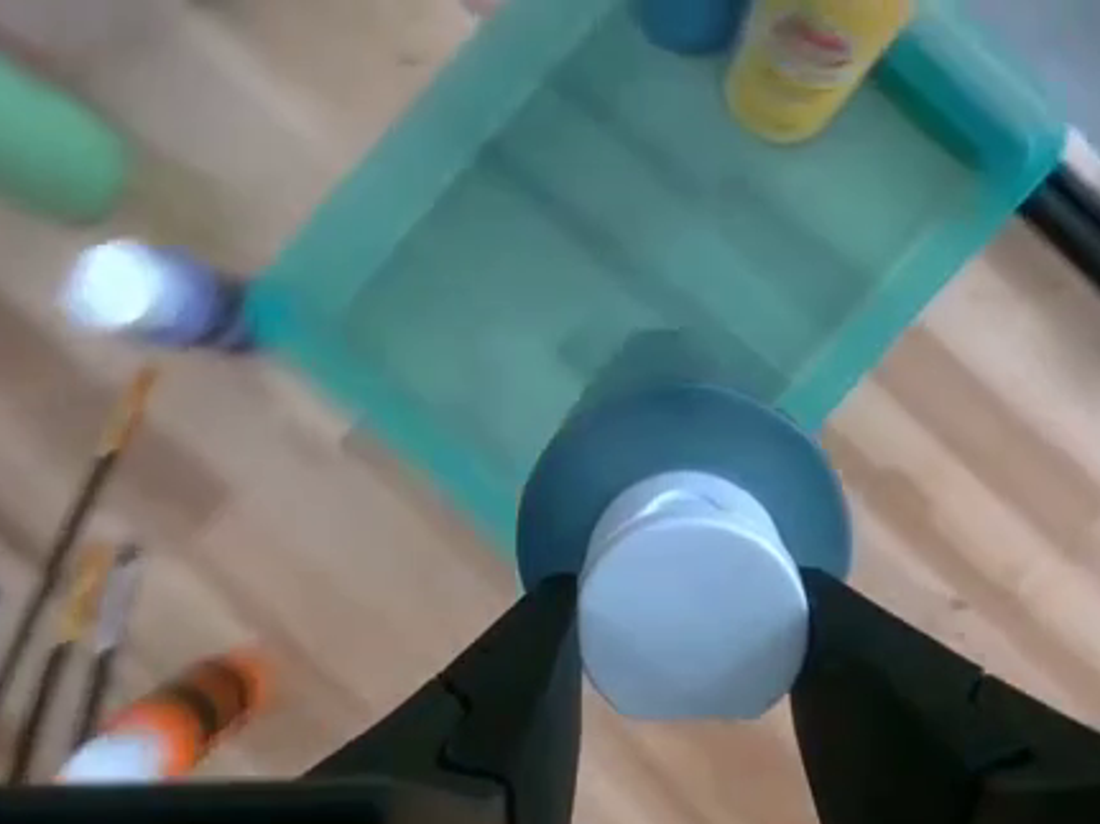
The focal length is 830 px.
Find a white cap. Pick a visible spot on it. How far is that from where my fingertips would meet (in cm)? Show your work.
Where the fingertips would meet: at (692, 598), depth: about 10.9 cm
White cap: at (690, 577), depth: about 8.8 cm
Forward = object depth - fingertip depth = 8.8 - 10.9 = -2.1 cm
Right of the fingertips: about -0.2 cm
Down from the fingertips: about -0.6 cm
Distance = sqrt(forward^2 + right^2 + down^2) = sqrt((-2.1)^2 + (-0.2)^2 + (-0.6)^2) = 2.2 cm
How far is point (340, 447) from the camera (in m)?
0.358
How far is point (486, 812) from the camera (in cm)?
5.4
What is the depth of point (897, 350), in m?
0.361
